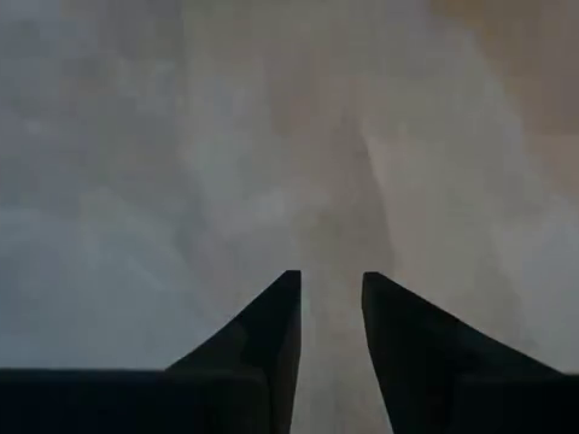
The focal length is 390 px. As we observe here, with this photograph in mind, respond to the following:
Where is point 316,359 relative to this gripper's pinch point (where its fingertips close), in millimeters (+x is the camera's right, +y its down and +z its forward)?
(0, 38, 48)

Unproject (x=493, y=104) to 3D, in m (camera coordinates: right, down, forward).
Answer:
(0.101, -0.056, 0.190)

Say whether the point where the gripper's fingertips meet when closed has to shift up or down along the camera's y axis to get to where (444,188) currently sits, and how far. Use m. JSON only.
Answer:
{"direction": "up", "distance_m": 0.033}

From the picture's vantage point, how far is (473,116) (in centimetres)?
18.9

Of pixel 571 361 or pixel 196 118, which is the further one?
pixel 196 118

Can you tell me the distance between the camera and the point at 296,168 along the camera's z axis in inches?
7.40

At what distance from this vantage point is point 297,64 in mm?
209

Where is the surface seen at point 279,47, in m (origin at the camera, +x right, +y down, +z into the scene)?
(-0.006, -0.093, 0.214)

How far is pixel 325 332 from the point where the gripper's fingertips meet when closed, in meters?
0.06

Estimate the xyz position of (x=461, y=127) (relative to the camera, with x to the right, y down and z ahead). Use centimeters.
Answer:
(8.3, -4.4, 18.8)

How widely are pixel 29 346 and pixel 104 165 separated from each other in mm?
90

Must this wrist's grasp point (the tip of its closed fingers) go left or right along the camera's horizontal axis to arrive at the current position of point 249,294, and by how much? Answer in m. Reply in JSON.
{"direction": "left", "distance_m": 0.029}

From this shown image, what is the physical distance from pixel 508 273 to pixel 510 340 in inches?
1.09

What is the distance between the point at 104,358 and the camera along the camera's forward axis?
0.544 ft

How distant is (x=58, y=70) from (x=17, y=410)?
239mm

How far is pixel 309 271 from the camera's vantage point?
0.558ft

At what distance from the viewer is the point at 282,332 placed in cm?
6.9

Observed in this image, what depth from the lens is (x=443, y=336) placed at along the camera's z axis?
0.07m

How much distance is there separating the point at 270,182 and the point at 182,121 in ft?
0.20

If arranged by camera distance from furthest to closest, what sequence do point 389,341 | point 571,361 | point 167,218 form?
point 167,218 > point 571,361 > point 389,341

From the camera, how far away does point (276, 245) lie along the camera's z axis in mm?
176

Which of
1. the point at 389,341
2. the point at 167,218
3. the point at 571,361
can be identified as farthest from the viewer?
the point at 167,218

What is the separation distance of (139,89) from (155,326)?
12.7 centimetres

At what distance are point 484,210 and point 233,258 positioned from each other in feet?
0.37

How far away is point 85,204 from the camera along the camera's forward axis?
0.19 metres

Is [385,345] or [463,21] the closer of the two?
[385,345]
